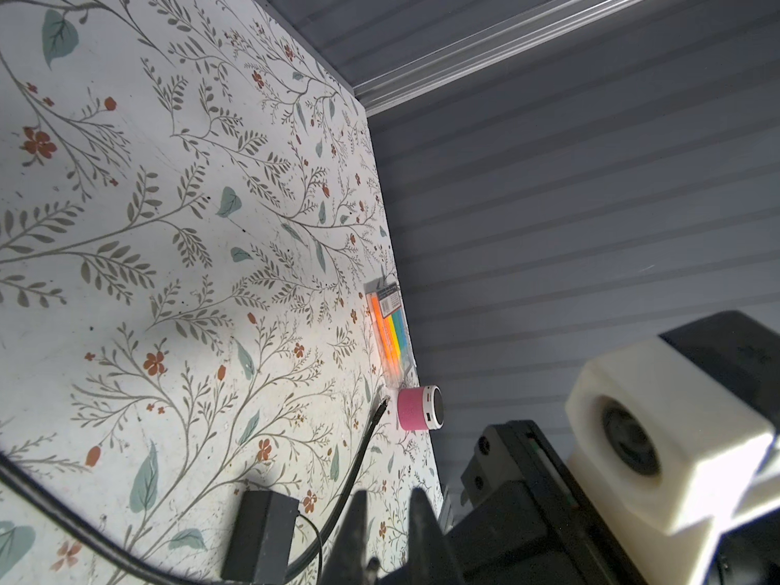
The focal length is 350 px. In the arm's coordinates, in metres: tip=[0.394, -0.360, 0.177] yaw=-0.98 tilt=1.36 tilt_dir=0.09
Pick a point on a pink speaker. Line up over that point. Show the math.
Pink speaker: pixel (417, 409)
Going straight down, the gripper lands at: (386, 512)
Offset right in the picture ≈ 0.391 m
Offset up in the picture ≈ 0.154 m
Picture right, in the arm's axes = (cos(yaw), sin(yaw)) = (cos(-0.98), sin(-0.98)) = (0.557, -0.830)
Picture up, in the arm's axes = (-sin(yaw), cos(yaw)) = (0.830, 0.557)
Move = offset right * picture right + offset up * picture up = 0.391 * (0.557, -0.830) + 0.154 * (0.830, 0.557) = (0.346, -0.239) m
Goal = tip + move = (0.394, -0.360) + (0.346, -0.239) = (0.740, -0.599) m
Distance to move = sqrt(0.346^2 + (-0.239)^2) = 0.421 m
Lined up before the move (within 0.02 m)? 0.421 >= 0.02, so no
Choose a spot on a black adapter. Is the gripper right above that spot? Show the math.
Black adapter: pixel (258, 537)
Going straight down, the gripper lands at: (386, 512)
Offset right in the picture ≈ 0.109 m (measured in the arm's xy plane; from this camera angle, the point appears left of the landing spot)
Offset up in the picture ≈ -0.002 m
Picture right, in the arm's axes = (cos(yaw), sin(yaw)) = (cos(-0.98), sin(-0.98)) = (0.557, -0.830)
Picture up, in the arm's axes = (-sin(yaw), cos(yaw)) = (0.830, 0.557)
Move = offset right * picture right + offset up * picture up = 0.109 * (0.557, -0.830) + (-0.002) * (0.830, 0.557) = (0.059, -0.092) m
Goal = tip + move = (0.394, -0.360) + (0.059, -0.092) = (0.453, -0.452) m
Distance to move = sqrt(0.059^2 + (-0.092)^2) = 0.109 m
Lined up (within 0.02 m)? 0.109 >= 0.02, so no
